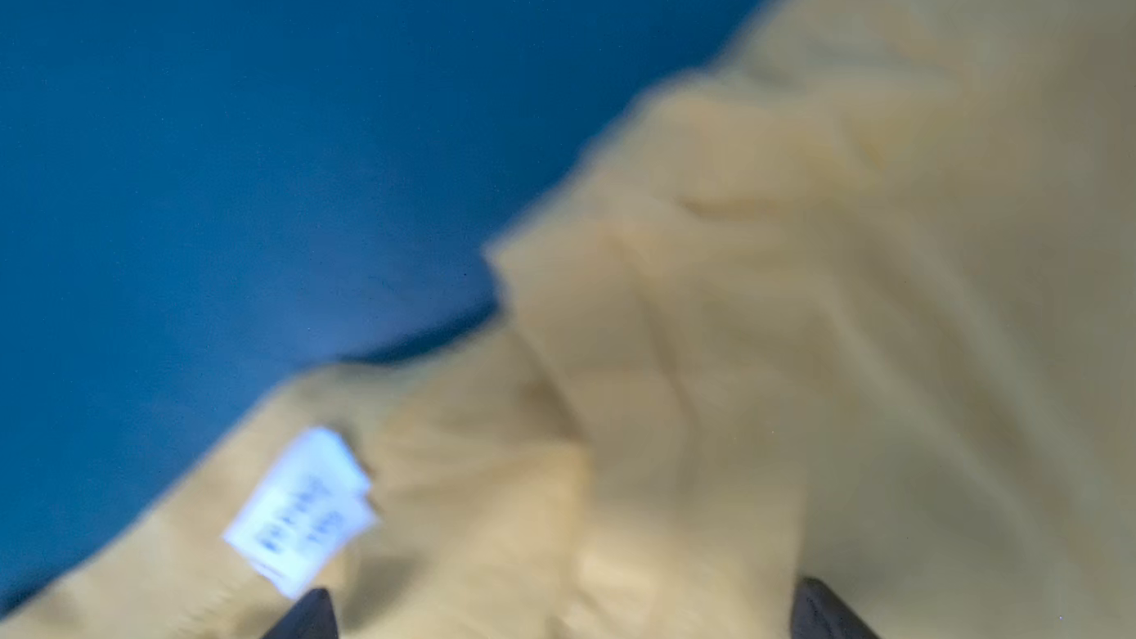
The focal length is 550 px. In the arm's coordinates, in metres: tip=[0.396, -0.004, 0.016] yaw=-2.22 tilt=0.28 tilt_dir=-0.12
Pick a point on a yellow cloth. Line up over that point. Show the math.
Yellow cloth: at (922, 332)
Spot straight below the gripper: (561, 567)
Error right in the picture: about 0.054 m
Error up in the picture: about 0.043 m
Picture right, in the arm's axes = (cos(yaw), sin(yaw)) = (cos(-2.22), sin(-2.22)) = (-0.605, -0.797)
Picture up, in the arm's axes = (-sin(yaw), cos(yaw)) = (0.797, -0.605)
Move = error right * picture right + error up * picture up = 0.054 * (-0.605, -0.797) + 0.043 * (0.797, -0.605) = (0.002, -0.069) m
New position = tip + move = (0.396, -0.004) + (0.002, -0.069) = (0.398, -0.073) m
Length of the move = sqrt(0.002^2 + (-0.069)^2) = 0.069 m
Already lined up (within 0.02 m)? 0.069 >= 0.02, so no
